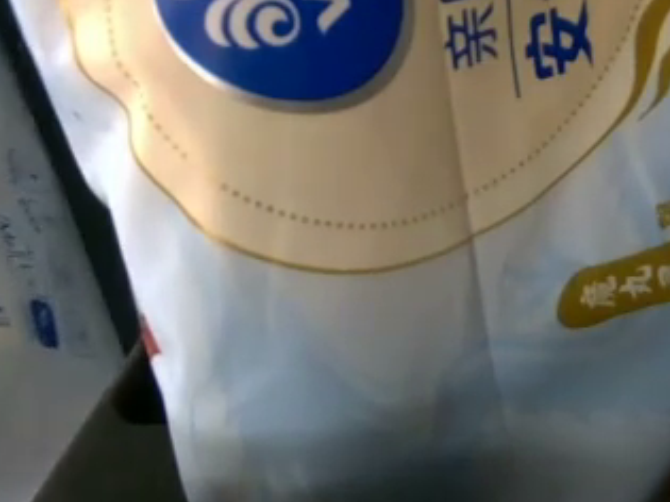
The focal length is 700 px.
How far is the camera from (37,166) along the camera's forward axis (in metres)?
0.17

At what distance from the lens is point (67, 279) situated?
0.15 meters

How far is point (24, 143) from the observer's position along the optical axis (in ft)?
0.54

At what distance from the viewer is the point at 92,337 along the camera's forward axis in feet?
0.50
